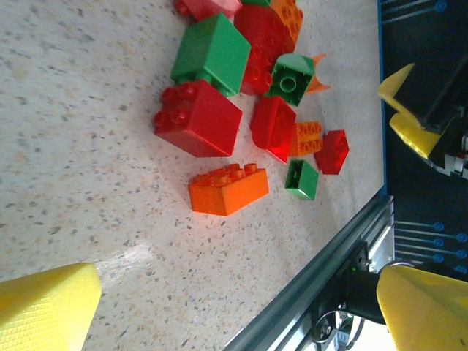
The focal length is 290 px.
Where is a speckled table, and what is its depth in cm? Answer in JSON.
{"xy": [73, 182], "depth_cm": 13.7}
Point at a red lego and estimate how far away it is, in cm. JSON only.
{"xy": [197, 118], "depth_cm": 15.5}
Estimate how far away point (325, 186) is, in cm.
36.2
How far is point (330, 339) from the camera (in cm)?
36.9
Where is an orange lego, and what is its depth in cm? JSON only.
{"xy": [228, 189], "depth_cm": 17.5}
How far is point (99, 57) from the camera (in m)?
0.144
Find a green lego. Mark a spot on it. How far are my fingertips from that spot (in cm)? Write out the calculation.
Where the fingertips would meet: pixel (237, 279), depth ~ 9.3 cm
Green lego: pixel (212, 55), depth ~ 16.2 cm
Forward = object depth - fingertip depth = 16.2 - 9.3 = 6.9 cm
Right of the fingertips ~ -1.4 cm
Down from the fingertips ~ -10.3 cm
Total distance = sqrt(forward**2 + right**2 + down**2) = sqrt(6.9**2 + (-1.4)**2 + (-10.3)**2) = 12.5 cm
